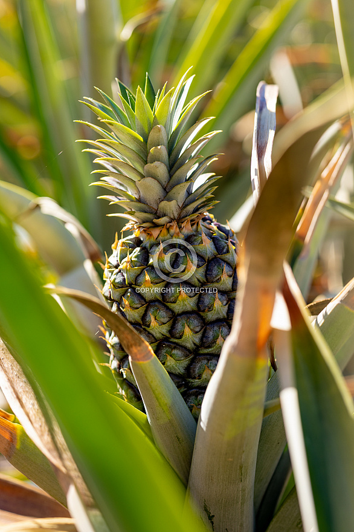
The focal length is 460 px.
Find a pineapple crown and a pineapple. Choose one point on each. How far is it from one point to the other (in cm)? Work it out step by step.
Pineapple crown: at (153, 155), depth ≈ 37.1 cm
Pineapple: at (164, 237), depth ≈ 37.6 cm
Gap across the image ≈ 6.6 cm
Depth gap = 37.6 - 37.1 = 0.5 cm
Distance = √(gap across the image² + depth gap²) = √(6.6² + 0.5²) = 6.6 cm
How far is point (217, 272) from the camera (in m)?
0.371
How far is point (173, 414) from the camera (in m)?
0.323
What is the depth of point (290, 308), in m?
0.236
